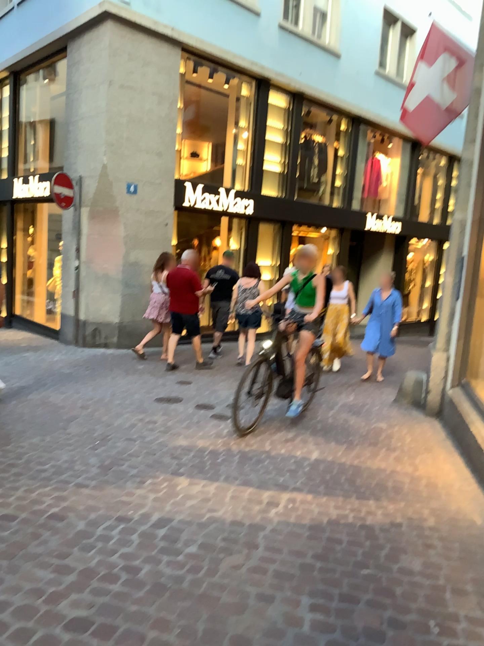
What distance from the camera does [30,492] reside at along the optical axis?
3.13 metres

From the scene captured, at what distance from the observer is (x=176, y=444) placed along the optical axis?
4273mm

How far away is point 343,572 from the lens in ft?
8.27

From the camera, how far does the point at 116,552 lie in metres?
2.54

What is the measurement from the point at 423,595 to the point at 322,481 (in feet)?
4.48

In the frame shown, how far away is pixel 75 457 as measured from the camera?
3758 mm

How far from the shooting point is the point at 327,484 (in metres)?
3.67

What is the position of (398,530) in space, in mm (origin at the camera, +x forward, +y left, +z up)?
(3035, -890, -1210)

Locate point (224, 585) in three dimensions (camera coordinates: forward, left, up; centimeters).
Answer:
(234, 7, -117)

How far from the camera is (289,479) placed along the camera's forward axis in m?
3.71

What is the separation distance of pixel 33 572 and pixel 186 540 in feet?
2.44

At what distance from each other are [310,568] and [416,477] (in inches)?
67.5

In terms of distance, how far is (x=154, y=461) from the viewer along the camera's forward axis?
382cm

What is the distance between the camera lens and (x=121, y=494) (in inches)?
126

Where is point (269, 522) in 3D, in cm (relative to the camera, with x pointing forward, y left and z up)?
(301, -16, -116)
